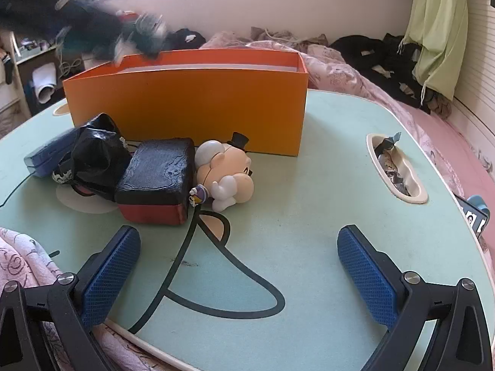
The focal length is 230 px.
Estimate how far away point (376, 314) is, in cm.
6.0
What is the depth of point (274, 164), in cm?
17.5
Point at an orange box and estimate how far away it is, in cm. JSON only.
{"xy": [208, 94], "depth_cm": 16.3}
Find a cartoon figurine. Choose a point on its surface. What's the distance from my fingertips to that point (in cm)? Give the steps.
Where the fingertips would meet: pixel (240, 224), depth ≈ 12.9 cm
Cartoon figurine: pixel (223, 164), depth ≈ 12.3 cm
Forward = object depth - fingertip depth = 12.3 - 12.9 = -0.6 cm
Right of the fingertips ≈ -0.9 cm
Down from the fingertips ≈ -3.4 cm
Straight-line distance = sqrt(forward^2 + right^2 + down^2) = sqrt((-0.6)^2 + (-0.9)^2 + (-3.4)^2) = 3.6 cm
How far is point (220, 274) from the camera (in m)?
0.10
